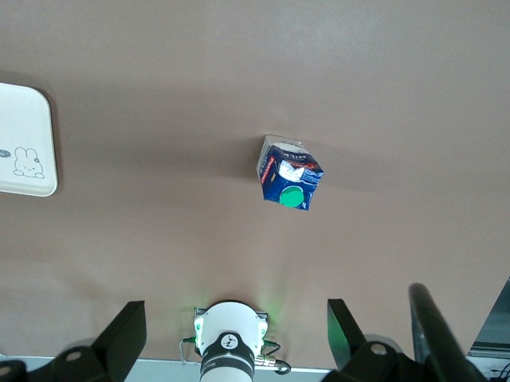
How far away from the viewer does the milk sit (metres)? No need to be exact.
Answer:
~0.42 m
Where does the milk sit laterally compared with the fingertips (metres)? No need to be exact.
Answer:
right: 0.06 m
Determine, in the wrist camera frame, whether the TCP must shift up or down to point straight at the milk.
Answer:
up
